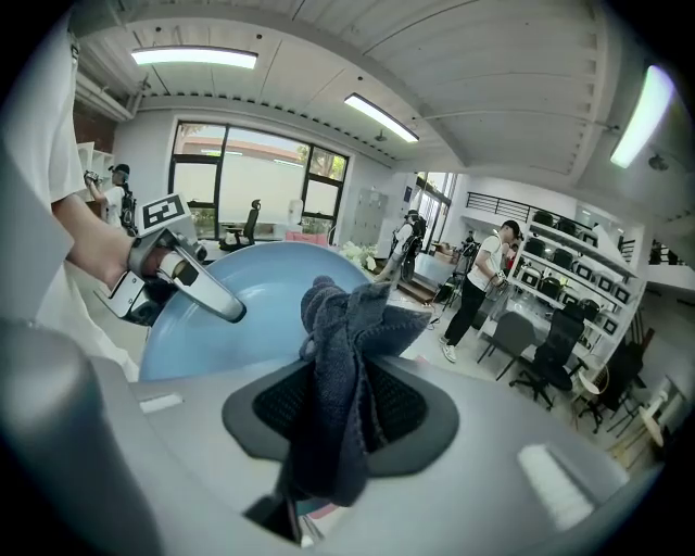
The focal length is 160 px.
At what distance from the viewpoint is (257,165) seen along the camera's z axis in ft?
8.405

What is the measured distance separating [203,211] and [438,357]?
4.211m

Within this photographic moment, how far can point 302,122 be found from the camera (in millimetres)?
2336

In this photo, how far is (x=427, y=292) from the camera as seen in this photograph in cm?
297.3

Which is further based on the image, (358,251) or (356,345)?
(358,251)

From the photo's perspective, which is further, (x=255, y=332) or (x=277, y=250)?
(x=277, y=250)

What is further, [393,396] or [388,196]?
[388,196]

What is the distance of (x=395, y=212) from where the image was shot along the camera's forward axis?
4.298 m

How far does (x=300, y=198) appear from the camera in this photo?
323.6cm

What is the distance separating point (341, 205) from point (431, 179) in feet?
11.014

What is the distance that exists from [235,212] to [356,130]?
283.4 centimetres

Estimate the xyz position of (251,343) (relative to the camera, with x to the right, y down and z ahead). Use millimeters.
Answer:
(-91, 69, 141)

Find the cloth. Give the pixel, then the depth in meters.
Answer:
(342,358), 0.084 meters

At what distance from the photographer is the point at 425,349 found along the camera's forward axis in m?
1.703

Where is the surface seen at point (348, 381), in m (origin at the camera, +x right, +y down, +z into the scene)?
(0.002, 0.060, 0.081)

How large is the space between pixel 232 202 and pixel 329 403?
3.526 m

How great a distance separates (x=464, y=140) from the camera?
183.2 centimetres

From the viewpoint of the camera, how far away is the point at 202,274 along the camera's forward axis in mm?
137
